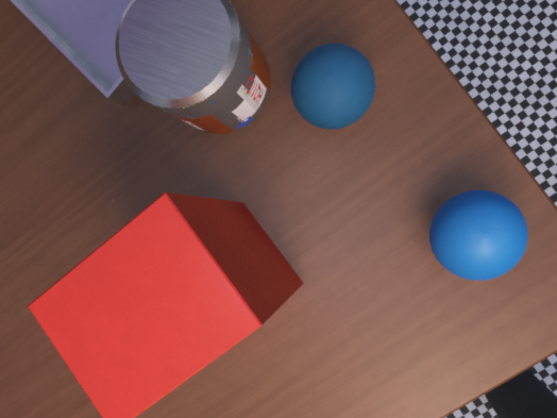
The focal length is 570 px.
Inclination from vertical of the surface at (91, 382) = 90°
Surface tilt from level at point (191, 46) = 0°
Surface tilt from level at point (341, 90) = 24°
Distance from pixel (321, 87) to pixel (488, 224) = 0.128 m
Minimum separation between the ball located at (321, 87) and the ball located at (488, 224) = 0.077 m
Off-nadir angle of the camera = 9°
